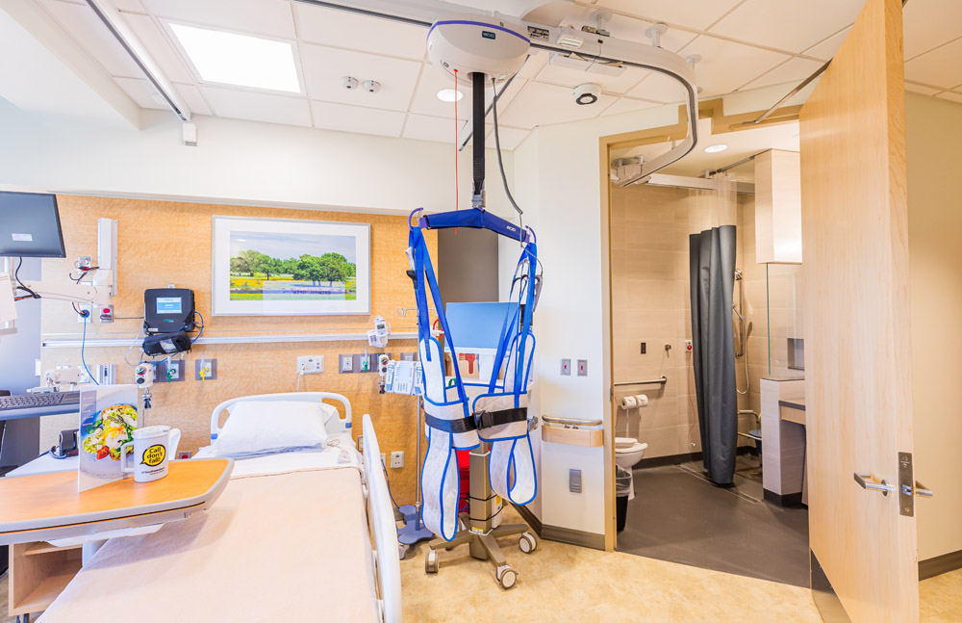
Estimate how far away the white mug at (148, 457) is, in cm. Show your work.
Opposite edges: (152, 425), (152, 481)
Actual span ≈ 17.9 cm
Apparent span = 481 − 425 = 56 px
Focal length ≈ 420 px
Distance from the camera = focal length × actual span ÷ apparent span = 420 × 17.9 ÷ 56 = 134.2 cm
